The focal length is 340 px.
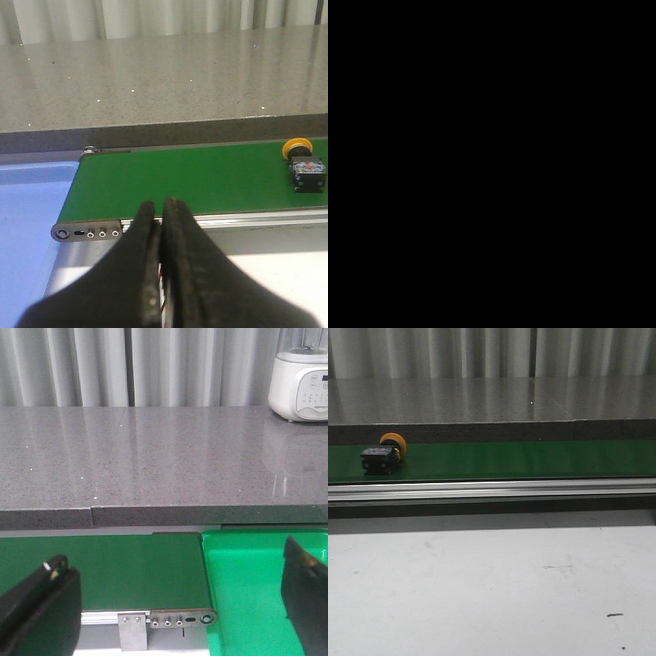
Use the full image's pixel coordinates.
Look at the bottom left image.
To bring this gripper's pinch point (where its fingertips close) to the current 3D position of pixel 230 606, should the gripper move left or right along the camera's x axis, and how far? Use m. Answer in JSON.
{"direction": "right", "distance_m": 0.093}

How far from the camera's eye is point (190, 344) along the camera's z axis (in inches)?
41.88

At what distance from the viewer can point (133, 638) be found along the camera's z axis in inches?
17.15

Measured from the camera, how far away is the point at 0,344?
3.488 feet

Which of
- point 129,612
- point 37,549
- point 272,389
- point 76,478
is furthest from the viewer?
point 272,389

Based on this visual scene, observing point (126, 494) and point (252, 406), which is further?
point (252, 406)

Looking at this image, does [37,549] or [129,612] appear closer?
[129,612]

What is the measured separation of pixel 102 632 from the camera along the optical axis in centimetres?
47.4

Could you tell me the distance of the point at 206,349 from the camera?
1.048m

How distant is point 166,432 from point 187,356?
0.332 meters

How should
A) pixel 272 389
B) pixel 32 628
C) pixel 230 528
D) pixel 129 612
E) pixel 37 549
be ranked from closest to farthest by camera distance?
pixel 32 628 → pixel 129 612 → pixel 37 549 → pixel 230 528 → pixel 272 389

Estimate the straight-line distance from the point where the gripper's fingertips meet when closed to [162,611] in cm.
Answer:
31.9

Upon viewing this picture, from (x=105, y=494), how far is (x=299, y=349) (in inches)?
29.48

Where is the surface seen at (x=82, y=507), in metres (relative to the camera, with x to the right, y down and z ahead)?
(-0.138, 0.026, 0.573)

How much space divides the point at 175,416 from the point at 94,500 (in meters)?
0.538

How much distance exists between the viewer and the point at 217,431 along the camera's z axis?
0.914 meters

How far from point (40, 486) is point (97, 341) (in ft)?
2.038

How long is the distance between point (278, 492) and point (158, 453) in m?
0.291

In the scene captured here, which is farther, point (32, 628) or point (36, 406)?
point (36, 406)

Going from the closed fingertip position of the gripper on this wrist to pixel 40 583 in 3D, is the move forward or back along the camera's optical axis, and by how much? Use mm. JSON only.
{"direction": "back", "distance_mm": 24}

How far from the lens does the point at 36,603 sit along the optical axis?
8.8 cm

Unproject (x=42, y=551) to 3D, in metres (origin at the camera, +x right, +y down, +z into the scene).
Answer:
(-0.181, 0.088, 0.510)

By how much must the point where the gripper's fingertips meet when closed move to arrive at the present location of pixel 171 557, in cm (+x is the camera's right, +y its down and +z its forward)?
(0.5, 6.7, 38.1)

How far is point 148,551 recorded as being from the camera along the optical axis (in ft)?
1.668

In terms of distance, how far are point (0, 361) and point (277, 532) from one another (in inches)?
39.47

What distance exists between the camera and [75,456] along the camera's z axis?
2.500 ft

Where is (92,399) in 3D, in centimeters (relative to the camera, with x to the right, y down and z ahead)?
(-24.0, -30.9, 112.4)
